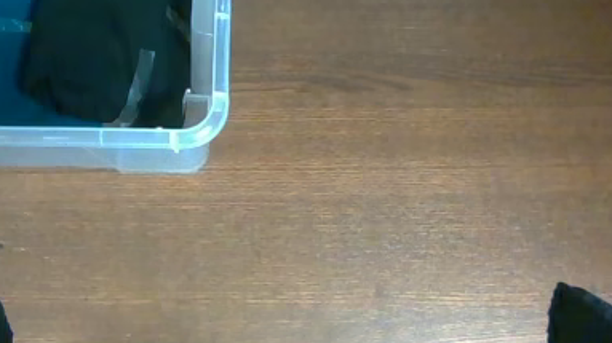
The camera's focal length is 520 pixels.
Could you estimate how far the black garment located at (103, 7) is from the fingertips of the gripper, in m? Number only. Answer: 0.320
